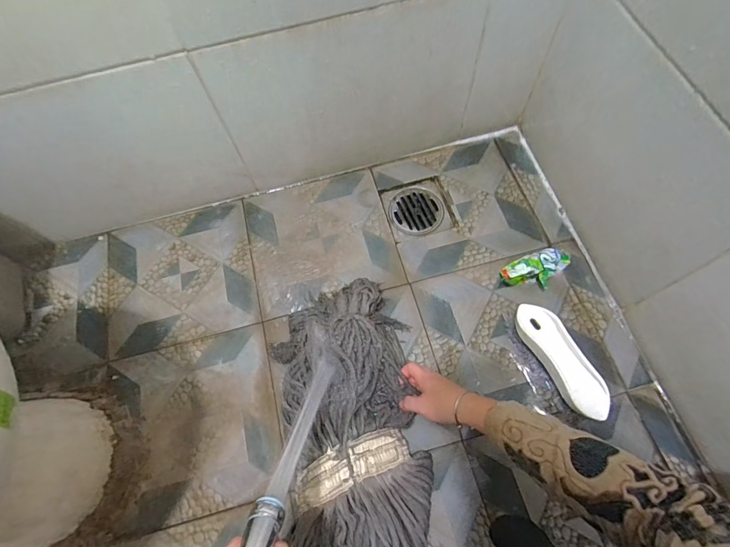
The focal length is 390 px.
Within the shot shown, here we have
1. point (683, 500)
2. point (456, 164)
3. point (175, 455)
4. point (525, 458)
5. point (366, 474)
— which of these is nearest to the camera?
point (683, 500)

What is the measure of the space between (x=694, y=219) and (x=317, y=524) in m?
0.563

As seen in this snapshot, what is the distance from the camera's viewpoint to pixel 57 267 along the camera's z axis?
69.6cm

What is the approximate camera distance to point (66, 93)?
0.477 m

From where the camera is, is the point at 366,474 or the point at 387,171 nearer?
the point at 366,474

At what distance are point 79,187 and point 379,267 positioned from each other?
1.657 feet

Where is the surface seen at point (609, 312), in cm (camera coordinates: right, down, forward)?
(38.4, 6.2, 61.2)

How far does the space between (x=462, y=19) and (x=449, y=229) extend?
31.8 centimetres

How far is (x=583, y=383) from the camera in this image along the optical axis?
524 millimetres

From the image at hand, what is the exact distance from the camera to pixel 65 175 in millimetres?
604

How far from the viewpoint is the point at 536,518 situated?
511 millimetres

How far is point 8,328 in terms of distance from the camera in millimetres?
632

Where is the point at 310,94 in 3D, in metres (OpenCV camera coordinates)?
(-0.081, -0.267, 0.580)

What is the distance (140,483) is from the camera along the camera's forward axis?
54.7 cm

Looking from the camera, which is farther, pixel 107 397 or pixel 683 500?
pixel 107 397

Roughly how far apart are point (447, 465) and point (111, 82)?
26.07 inches

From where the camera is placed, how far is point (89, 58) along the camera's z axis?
1.453 ft

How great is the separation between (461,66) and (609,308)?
44.4cm

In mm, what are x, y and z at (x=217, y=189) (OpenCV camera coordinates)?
(-265, -152, 701)

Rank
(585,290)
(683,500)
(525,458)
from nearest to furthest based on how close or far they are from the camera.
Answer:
1. (683,500)
2. (525,458)
3. (585,290)

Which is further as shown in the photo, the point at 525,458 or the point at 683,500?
the point at 525,458

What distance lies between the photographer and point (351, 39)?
1.692ft

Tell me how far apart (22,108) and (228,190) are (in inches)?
11.52
